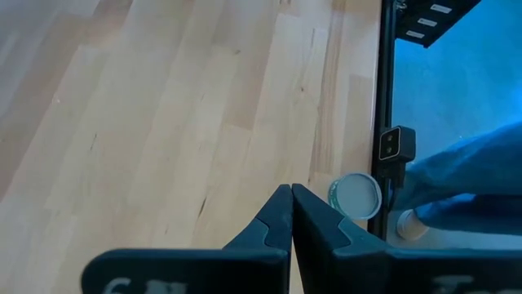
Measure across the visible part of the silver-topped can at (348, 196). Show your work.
Physical size ≈ 7.0 cm
Edges: (328, 196), (381, 196)
Size in the image = 381 − 328 = 53 px
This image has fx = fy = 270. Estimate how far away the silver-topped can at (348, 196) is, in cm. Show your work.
Distance from the camera = focal length × physical size / size in the image = 270 × 7.0 / 53 = 35.7 cm
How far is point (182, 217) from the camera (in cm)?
34.5
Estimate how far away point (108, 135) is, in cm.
36.2
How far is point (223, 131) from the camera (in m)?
0.386
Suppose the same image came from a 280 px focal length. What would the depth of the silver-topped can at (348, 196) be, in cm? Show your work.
Distance from the camera = focal length × physical size / size in the image = 280 × 7.0 / 53 = 37.0 cm
